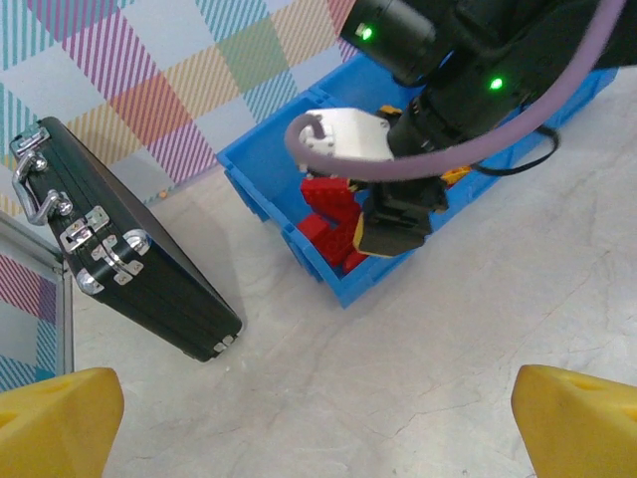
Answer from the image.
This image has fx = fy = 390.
The camera's distance to pixel (126, 211) comes out to 331 mm.
The camera's distance to pixel (602, 308) comes out to 379 mm.
The camera's distance to pixel (364, 239) comes out to 328 mm.
The camera's distance to pixel (45, 341) comes out to 588 mm.
